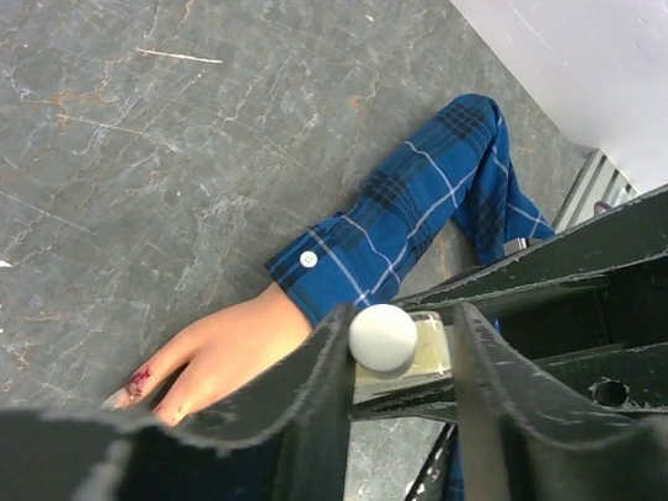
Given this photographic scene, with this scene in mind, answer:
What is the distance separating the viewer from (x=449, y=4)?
26.86 inches

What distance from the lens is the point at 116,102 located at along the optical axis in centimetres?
43.7

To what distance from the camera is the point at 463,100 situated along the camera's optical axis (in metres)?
0.545

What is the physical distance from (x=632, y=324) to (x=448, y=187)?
1.163ft

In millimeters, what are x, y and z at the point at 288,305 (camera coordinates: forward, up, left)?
(396, -40, 31)

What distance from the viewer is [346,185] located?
1.667ft

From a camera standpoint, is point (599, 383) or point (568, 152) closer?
point (599, 383)

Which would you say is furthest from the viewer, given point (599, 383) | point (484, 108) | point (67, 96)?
point (484, 108)

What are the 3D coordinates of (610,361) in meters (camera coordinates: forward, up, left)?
(0.146, -0.033, -0.081)

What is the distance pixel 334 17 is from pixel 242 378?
39.9 cm

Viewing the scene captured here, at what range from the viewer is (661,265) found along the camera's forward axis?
0.515 feet

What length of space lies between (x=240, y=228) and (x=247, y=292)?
0.054 metres

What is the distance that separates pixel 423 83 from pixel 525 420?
0.586 meters

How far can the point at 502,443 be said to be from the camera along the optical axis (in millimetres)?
59

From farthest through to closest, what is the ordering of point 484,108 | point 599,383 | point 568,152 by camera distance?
point 568,152, point 484,108, point 599,383

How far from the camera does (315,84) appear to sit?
0.533 m

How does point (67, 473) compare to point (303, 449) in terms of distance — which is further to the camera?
point (303, 449)

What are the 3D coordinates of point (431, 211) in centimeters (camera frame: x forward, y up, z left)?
(50.1, 3.8, -9.4)

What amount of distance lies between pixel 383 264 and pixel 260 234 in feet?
0.343

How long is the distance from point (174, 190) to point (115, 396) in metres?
0.159

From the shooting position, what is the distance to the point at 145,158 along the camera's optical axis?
0.432m

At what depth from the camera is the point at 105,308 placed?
15.20 inches

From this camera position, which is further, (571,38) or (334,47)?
(571,38)
